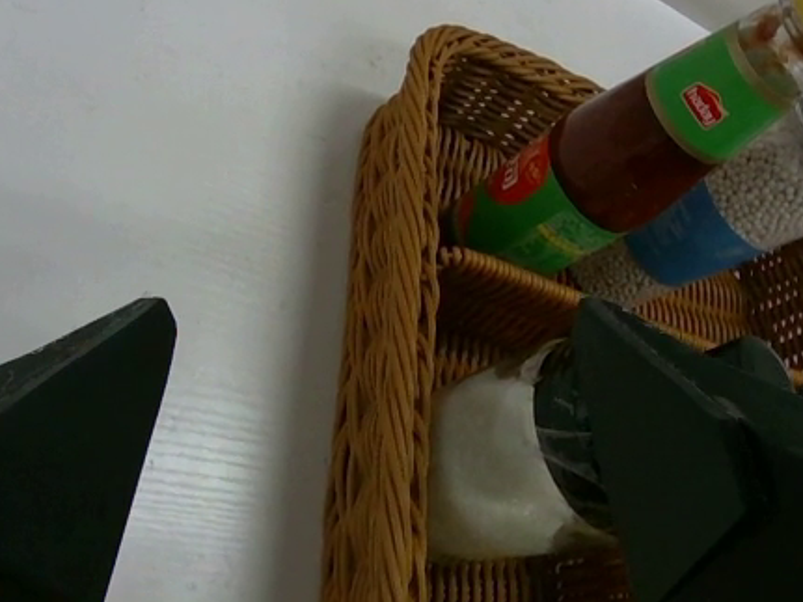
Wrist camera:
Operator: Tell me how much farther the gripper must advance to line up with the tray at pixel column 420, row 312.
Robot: 5.9 centimeters
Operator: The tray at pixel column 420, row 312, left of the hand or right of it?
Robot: right
